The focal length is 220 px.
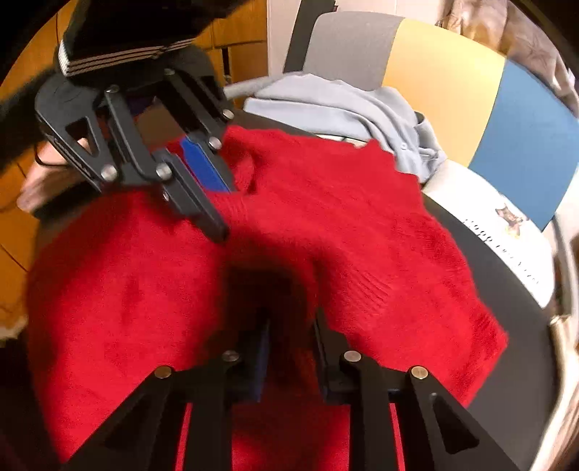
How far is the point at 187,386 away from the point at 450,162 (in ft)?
2.414

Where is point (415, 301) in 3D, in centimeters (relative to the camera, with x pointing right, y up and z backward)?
(10.5, -4.0, -16.2)

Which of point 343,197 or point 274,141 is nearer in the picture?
point 343,197

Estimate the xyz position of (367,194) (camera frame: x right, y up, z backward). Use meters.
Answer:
(0.088, 0.067, -0.231)

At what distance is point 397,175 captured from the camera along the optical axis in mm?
255

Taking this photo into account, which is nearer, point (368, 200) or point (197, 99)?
point (197, 99)

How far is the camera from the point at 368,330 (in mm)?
141

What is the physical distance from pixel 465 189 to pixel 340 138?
0.352 m

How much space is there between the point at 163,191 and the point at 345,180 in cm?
20.0

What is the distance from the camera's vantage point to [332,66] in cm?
62.8

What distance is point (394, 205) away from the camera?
0.734 ft

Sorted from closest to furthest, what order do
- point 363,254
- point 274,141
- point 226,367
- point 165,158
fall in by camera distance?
point 226,367, point 165,158, point 363,254, point 274,141

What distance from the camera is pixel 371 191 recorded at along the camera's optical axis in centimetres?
23.5

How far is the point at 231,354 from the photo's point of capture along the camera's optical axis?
78 mm

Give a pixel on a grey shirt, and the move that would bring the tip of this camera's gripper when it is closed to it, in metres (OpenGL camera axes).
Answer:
[347,105], offset (0.164, 0.449, -0.377)

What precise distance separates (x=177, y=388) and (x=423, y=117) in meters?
0.737

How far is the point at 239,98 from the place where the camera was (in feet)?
2.085

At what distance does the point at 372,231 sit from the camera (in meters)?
0.199
